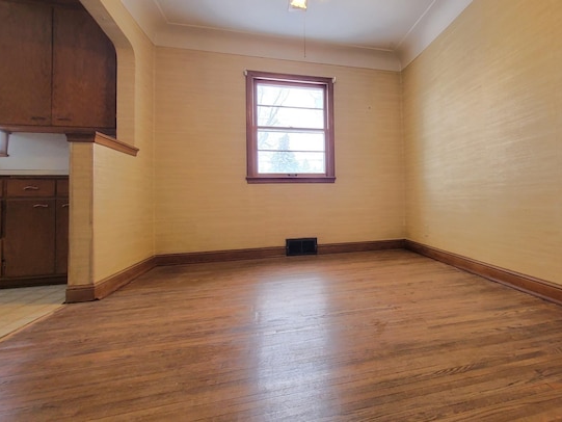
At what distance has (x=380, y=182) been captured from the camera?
3566 mm

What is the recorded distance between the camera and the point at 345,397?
926 millimetres

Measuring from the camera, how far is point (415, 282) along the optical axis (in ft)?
7.17

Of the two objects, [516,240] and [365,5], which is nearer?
[516,240]

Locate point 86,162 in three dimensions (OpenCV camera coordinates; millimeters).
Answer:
(-1434, -358, 1991)

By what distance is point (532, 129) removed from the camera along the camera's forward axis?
1.80 m

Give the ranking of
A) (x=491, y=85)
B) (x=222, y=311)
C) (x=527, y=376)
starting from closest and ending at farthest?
(x=527, y=376)
(x=222, y=311)
(x=491, y=85)

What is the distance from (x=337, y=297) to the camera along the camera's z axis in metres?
1.91

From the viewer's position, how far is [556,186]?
1.66 m

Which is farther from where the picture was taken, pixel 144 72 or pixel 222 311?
pixel 144 72

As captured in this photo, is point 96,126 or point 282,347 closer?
point 282,347

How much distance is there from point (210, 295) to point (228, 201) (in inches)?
57.4

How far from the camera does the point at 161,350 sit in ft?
4.34

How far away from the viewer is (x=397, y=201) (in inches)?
141

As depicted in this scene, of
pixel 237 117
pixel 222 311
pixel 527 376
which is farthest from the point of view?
pixel 237 117

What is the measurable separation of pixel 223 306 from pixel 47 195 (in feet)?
6.62

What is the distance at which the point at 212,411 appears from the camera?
90 cm

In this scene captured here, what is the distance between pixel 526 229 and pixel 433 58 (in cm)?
222

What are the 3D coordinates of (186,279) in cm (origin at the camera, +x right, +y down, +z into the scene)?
(-92, 68, 257)

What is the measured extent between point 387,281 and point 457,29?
8.85 ft

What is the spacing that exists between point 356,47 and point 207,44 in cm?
199

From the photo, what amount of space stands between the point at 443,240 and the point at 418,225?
50 centimetres

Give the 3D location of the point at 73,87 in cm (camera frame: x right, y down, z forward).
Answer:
(-207, -124, 270)
